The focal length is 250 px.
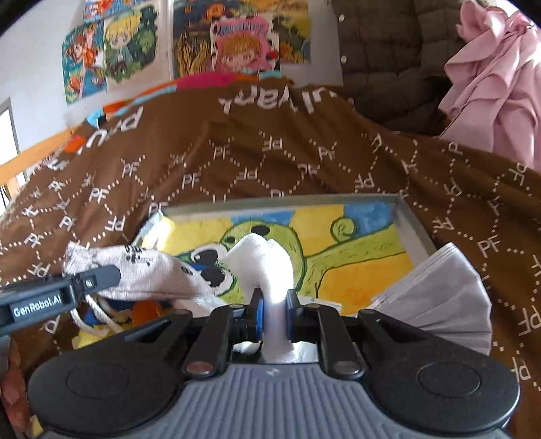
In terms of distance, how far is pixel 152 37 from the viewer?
66.0cm

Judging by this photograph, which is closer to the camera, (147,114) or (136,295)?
(136,295)

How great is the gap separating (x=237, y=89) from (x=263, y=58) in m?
0.444

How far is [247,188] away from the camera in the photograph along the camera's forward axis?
38.0 centimetres

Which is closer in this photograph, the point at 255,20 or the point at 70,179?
the point at 70,179

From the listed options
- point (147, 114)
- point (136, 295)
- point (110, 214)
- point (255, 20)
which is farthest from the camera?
point (255, 20)

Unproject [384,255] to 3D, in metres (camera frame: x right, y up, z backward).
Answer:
(0.130, -0.024, -0.277)

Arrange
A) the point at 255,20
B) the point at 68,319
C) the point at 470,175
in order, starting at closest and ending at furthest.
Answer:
1. the point at 68,319
2. the point at 470,175
3. the point at 255,20

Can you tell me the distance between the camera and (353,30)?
49.1cm

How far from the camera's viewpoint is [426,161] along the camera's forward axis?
1.023ft

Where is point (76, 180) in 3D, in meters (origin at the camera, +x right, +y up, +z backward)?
(-0.408, 0.112, -0.393)

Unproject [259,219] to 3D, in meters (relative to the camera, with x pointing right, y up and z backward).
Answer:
(-0.020, 0.021, -0.344)

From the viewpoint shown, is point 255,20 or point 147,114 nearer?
point 147,114

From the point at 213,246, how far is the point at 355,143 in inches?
11.02

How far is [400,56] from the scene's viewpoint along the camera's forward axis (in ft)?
1.442

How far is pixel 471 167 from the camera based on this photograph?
0.255m

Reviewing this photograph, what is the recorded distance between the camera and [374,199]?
1.063 feet

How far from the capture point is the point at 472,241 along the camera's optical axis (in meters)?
0.231

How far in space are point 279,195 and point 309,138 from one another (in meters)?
0.126

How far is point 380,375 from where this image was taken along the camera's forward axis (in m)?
0.050

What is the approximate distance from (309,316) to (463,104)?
0.410 m

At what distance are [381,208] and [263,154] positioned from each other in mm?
203

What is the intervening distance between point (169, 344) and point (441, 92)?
598mm
